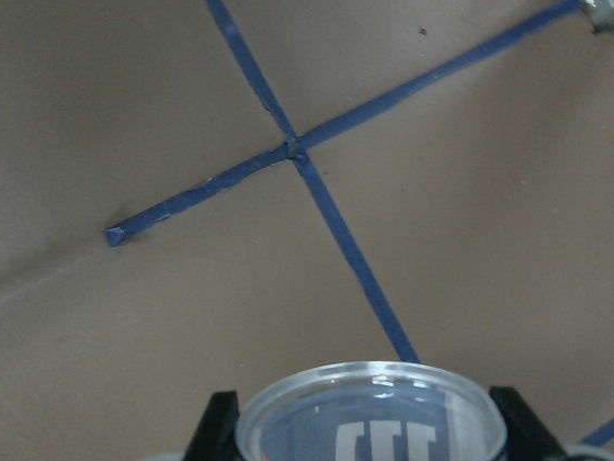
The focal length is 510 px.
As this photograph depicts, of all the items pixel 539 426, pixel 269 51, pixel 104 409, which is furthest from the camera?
pixel 269 51

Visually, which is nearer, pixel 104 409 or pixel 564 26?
pixel 104 409

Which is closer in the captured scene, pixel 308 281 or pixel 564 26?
pixel 308 281

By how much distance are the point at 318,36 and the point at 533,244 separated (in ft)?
0.604

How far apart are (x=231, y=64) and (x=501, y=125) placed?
170 millimetres

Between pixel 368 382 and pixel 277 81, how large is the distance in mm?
206

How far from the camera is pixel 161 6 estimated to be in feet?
0.988

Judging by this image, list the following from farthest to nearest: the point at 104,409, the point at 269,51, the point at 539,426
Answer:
the point at 269,51 → the point at 104,409 → the point at 539,426

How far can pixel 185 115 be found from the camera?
0.978ft

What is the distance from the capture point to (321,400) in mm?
152

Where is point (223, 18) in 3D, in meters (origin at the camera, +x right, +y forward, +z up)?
(-0.050, 0.304, 0.127)

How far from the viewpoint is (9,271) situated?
0.285m

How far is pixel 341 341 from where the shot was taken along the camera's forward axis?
29.7 cm

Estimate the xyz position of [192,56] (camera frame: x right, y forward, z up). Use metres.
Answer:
(-0.067, 0.300, 0.103)

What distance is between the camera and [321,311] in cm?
29.7

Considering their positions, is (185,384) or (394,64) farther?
(394,64)

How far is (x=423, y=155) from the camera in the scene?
30.8cm

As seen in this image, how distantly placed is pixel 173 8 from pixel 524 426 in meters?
0.285

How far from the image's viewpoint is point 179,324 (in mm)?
290

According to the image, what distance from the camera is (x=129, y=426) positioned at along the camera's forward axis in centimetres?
28.5

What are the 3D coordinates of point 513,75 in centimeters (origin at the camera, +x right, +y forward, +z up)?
(13.1, 31.6, 9.9)

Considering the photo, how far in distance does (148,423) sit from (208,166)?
0.485 feet

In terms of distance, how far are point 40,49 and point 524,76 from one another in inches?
11.51
